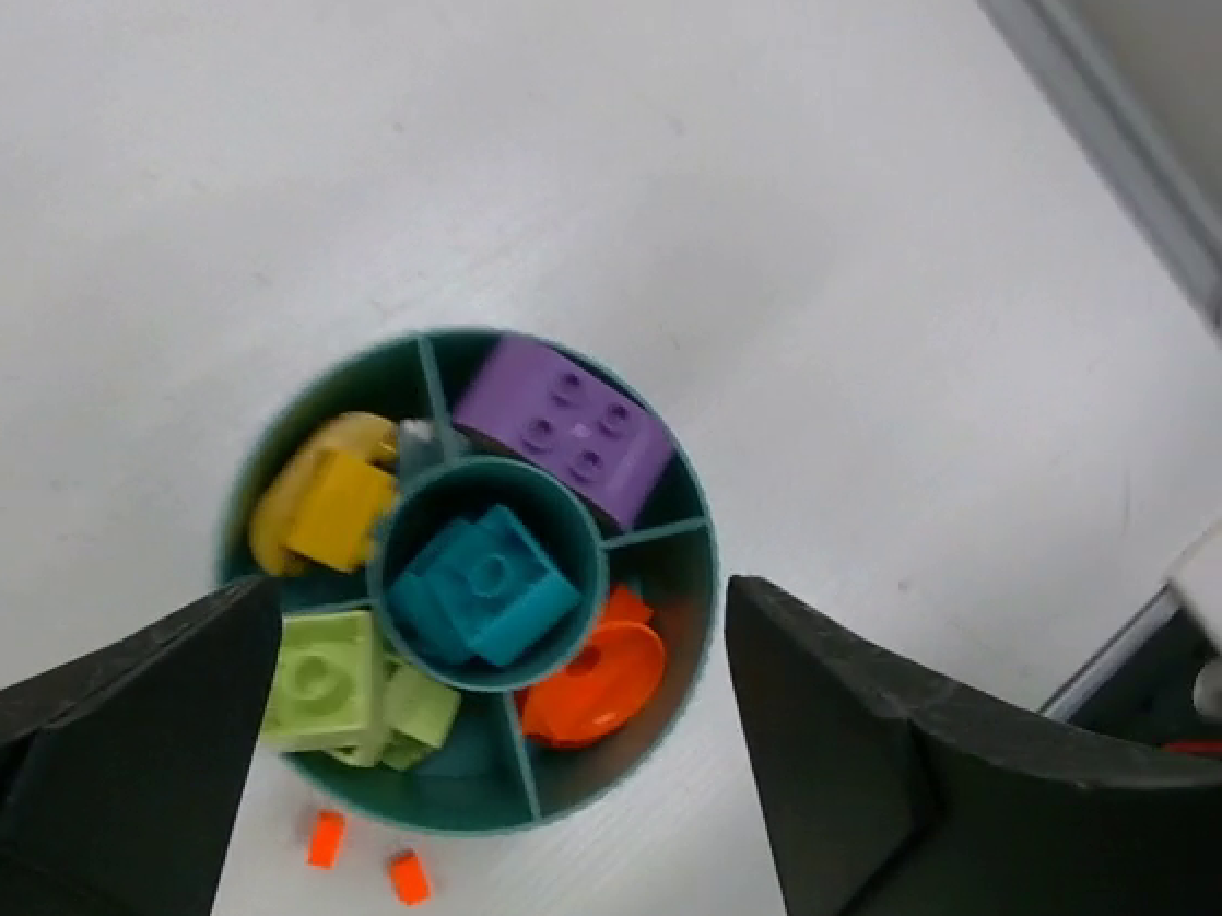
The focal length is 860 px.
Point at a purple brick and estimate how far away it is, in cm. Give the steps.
Position in the image: (530, 401)
Opposite edges: (480, 372), (656, 481)
Size in the image = sqrt((656 - 480)**2 + (481 - 372)**2) = 207 px
Real size ~ 6.2 cm
Distance from the camera = focal length * real size / size in the image = 860 * 6.2 / 207 = 25.8 cm
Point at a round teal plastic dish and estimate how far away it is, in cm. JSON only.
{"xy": [490, 783], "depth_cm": 28.1}
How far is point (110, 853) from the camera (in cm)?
9.2
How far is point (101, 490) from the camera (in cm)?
32.0
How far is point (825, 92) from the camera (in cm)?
39.9
